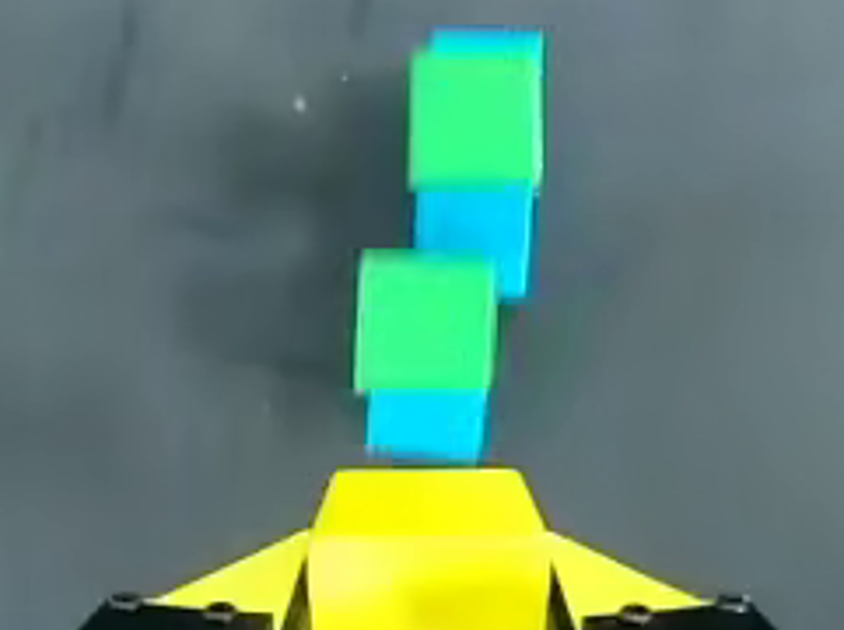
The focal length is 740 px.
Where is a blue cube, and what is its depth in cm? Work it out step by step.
Pixel: (436, 425)
Opposite edges: (365, 428), (485, 428)
Apparent size = 485 - 365 = 120 px
Actual size: about 3.2 cm
Depth = focal length * actual size / apparent size = 740 * 3.2 / 120 = 19.7 cm
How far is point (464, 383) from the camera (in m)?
0.162
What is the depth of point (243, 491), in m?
0.229
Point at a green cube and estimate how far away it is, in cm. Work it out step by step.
Pixel: (429, 302)
Opposite edges: (358, 322), (495, 322)
Apparent size = 495 - 358 = 137 px
Actual size: about 3.1 cm
Depth = focal length * actual size / apparent size = 740 * 3.1 / 137 = 16.7 cm
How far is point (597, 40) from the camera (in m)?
0.219
